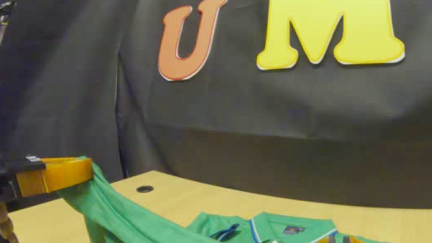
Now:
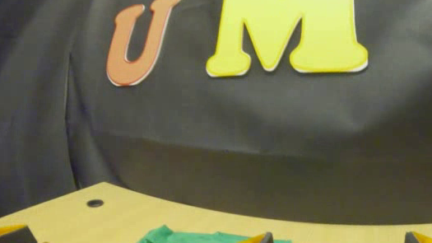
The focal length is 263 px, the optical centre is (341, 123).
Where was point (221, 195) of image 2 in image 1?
[268, 179]
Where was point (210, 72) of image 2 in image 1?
[260, 65]
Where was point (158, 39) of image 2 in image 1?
[208, 38]
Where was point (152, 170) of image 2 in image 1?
[202, 157]
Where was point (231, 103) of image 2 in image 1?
[280, 93]
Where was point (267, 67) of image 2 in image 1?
[313, 60]
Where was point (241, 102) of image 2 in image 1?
[289, 92]
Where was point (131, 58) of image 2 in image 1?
[182, 55]
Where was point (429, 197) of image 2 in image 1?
out of view
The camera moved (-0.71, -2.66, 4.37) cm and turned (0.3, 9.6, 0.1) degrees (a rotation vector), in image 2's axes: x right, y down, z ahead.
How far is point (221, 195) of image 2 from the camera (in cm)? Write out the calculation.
Match in image 1: (268, 179)
Lens distortion: too large to triangulate
Depth ≈ 54.1 cm
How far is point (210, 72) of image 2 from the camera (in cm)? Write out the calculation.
Match in image 1: (260, 65)
Lens distortion: too large to triangulate
Depth ≈ 51.4 cm
